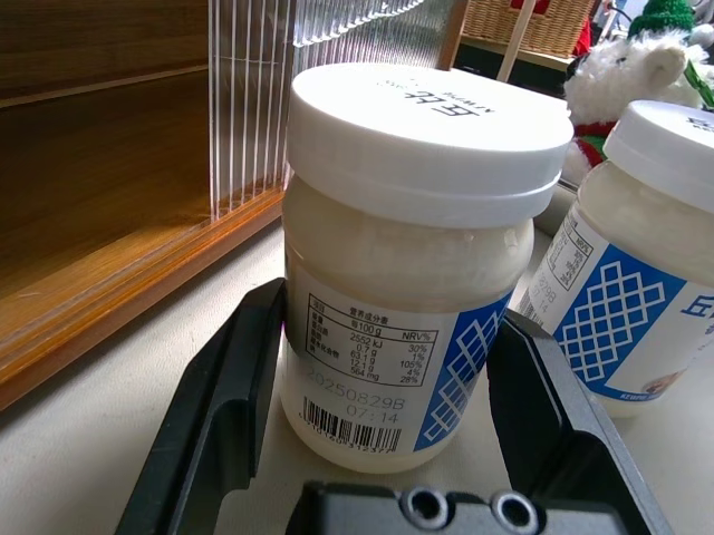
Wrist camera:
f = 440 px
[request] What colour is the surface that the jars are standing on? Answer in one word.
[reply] White
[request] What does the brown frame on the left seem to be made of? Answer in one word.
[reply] Wood
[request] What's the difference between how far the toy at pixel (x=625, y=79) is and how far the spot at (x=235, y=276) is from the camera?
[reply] 1.5 inches.
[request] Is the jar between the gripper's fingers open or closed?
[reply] The jar is closed with its lid on.
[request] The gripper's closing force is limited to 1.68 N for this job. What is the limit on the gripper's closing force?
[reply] 1.68 N
